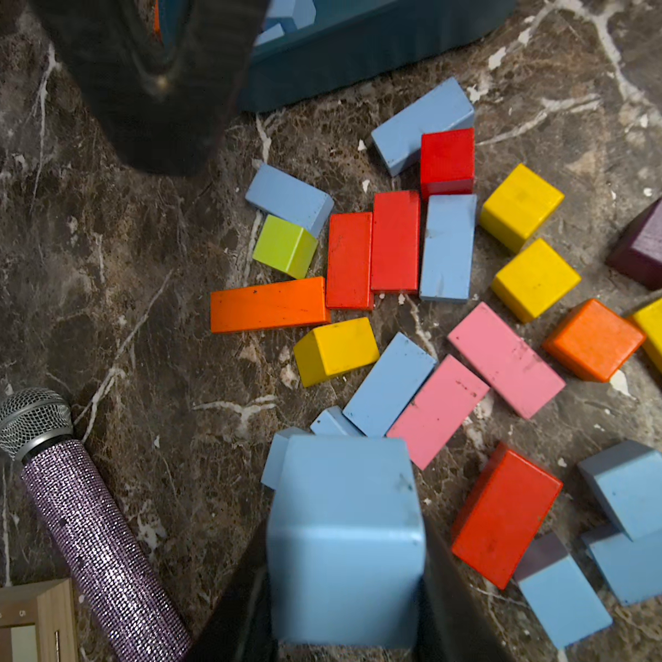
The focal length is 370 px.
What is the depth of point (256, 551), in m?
0.08
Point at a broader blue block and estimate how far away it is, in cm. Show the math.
Position in the image: (347, 539)
Edge pixels: (266, 537), (424, 544)
Size in the image = √((424 − 266)² + (544 − 537)²) = 158 px
True size ≈ 3.1 cm
Depth = focal length × true size ÷ size in the image = 370 × 3.1 ÷ 158 = 7.3 cm
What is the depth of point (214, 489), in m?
0.27
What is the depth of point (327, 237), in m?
0.27
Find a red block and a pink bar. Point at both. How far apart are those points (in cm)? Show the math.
Red block: at (395, 217), depth ≈ 23.5 cm
Pink bar: at (450, 394), depth ≈ 21.3 cm
Gap in the image plane ≈ 10.5 cm
Depth gap = 23.5 − 21.3 = 2.2 cm
Distance = √(gap in the image plane² + depth gap²) = √(10.5² + 2.2²) = 10.7 cm
